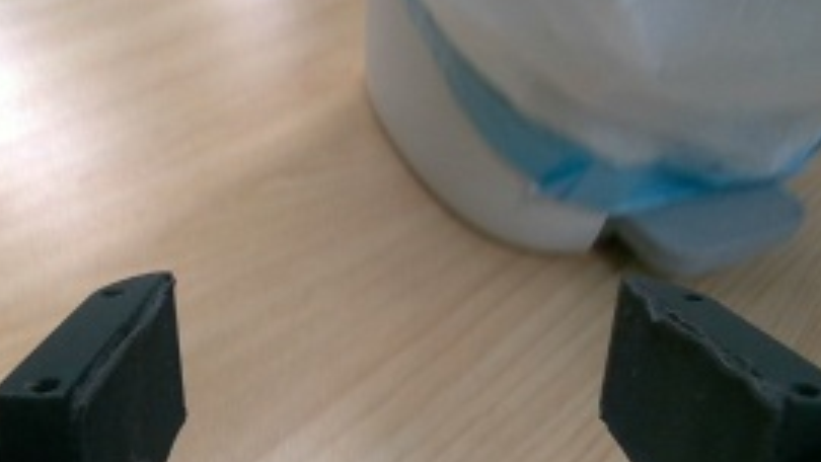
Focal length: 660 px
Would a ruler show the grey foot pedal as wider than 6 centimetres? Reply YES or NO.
NO
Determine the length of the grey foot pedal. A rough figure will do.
7 centimetres
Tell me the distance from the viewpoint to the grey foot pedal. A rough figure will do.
24 centimetres
